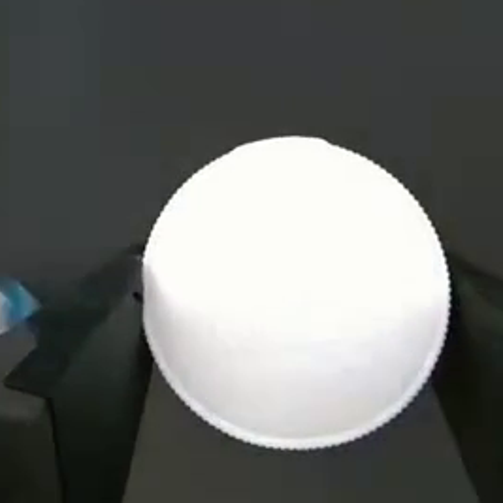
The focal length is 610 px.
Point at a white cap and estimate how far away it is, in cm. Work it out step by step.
Position in the image: (298, 283)
Opposite edges: (296, 138), (296, 449)
Apparent span = 449 - 138 = 311 px
Real span ~ 4.6 cm
Distance = focal length * real span / apparent span = 610 * 4.6 / 311 = 9.0 cm
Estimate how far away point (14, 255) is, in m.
0.221
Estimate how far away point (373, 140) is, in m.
0.207
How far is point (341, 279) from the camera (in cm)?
8.9
